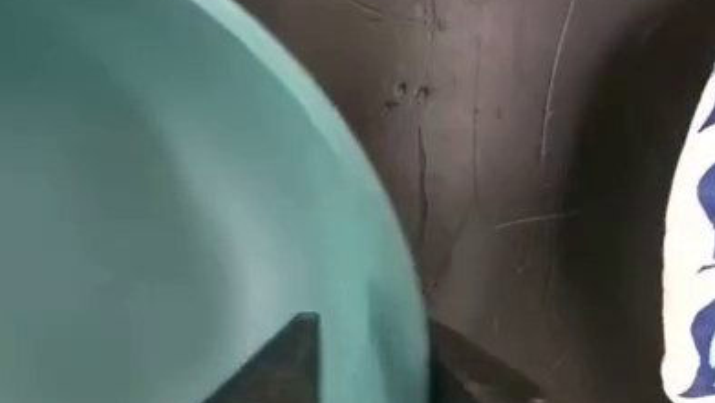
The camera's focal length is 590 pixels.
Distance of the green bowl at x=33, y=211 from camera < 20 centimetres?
yes
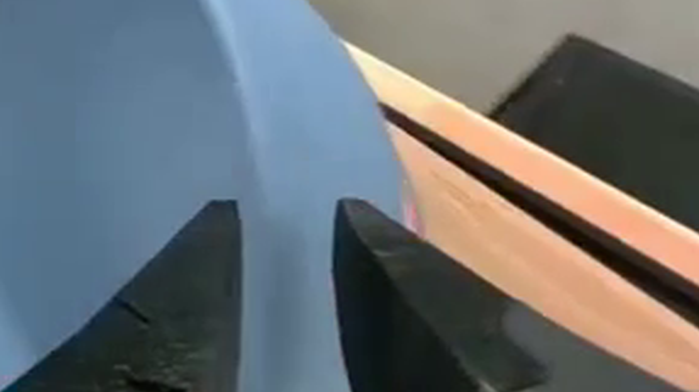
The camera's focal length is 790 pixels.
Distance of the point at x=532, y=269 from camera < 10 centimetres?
no
